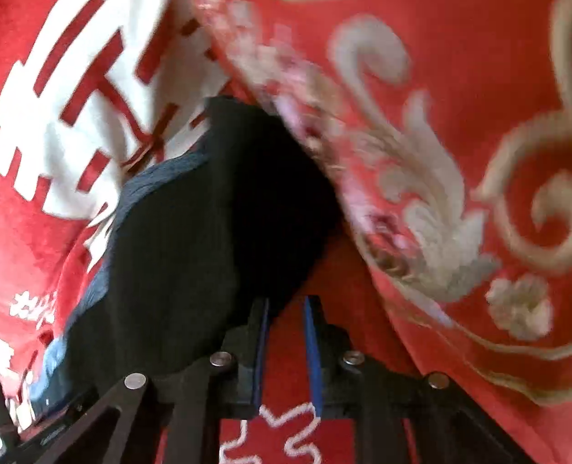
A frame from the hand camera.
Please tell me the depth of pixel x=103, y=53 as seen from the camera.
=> About 0.183 m
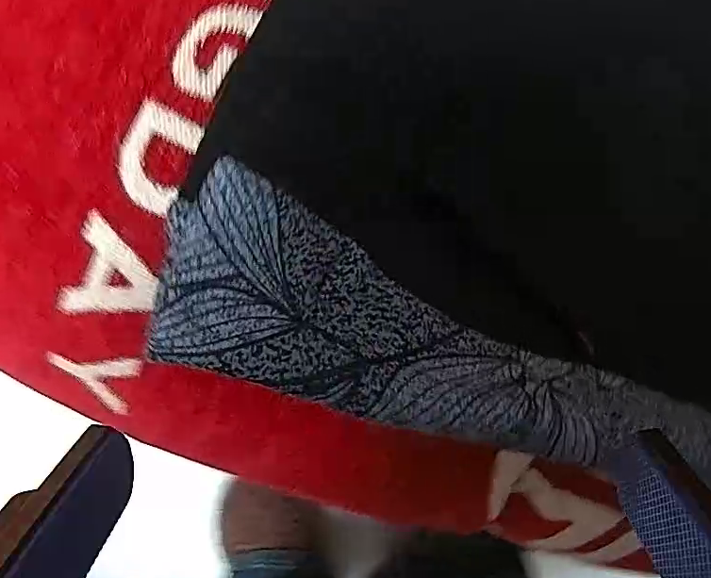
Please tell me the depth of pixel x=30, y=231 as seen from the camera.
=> About 0.172 m
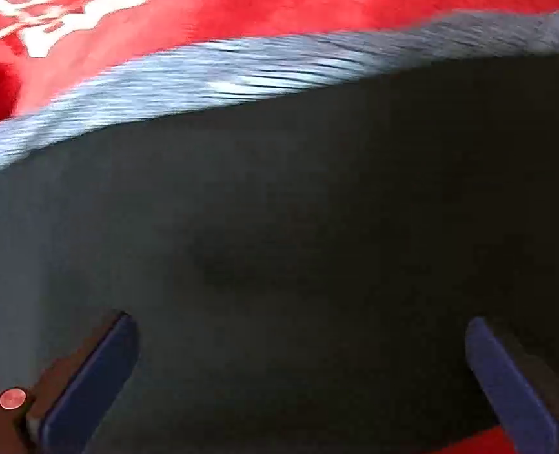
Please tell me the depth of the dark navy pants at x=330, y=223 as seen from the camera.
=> About 0.153 m
